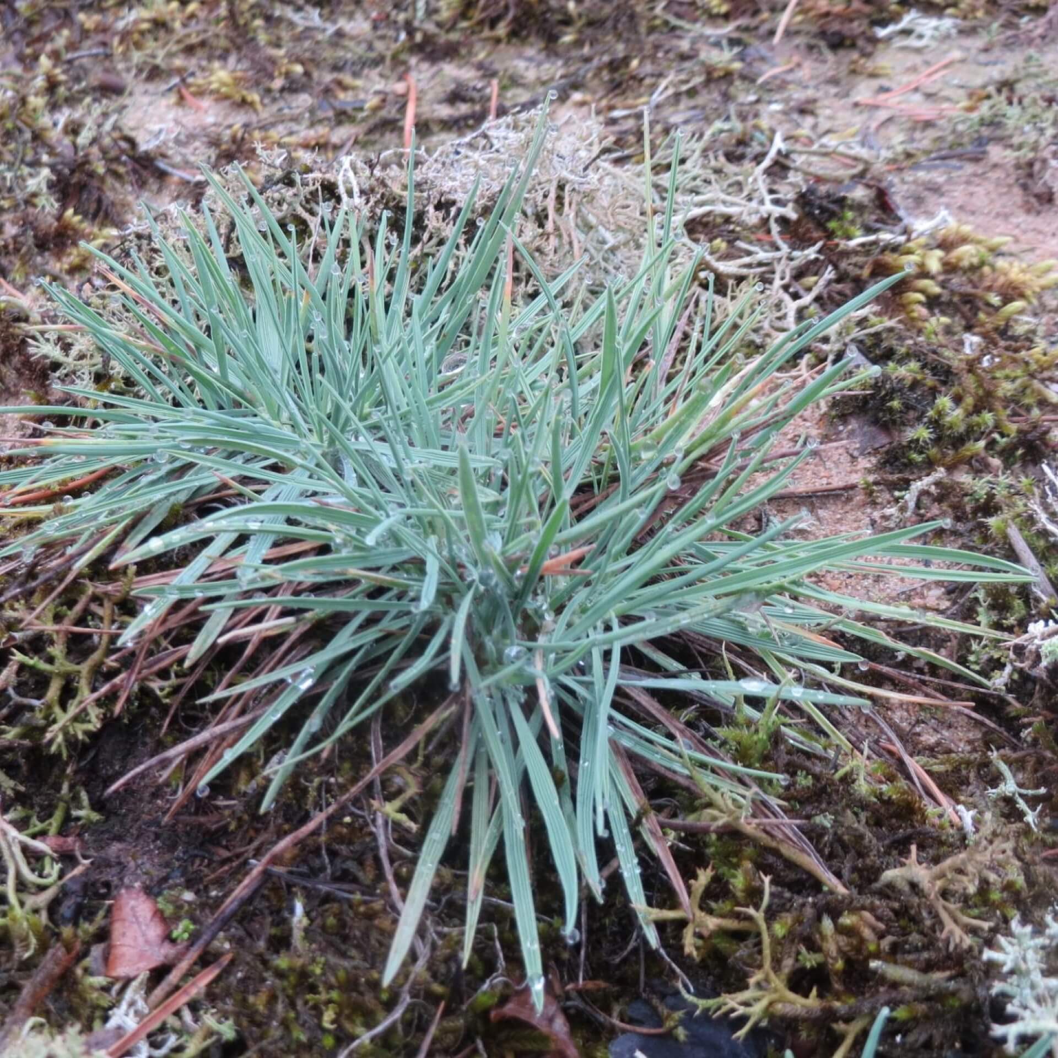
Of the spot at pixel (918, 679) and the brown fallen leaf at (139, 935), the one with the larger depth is the spot at pixel (918, 679).
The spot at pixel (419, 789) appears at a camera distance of 21 cm.
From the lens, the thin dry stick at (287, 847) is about 20 cm away.
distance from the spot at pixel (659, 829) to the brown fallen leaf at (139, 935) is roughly 8 cm
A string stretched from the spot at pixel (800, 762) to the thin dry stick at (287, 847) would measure 8 cm.
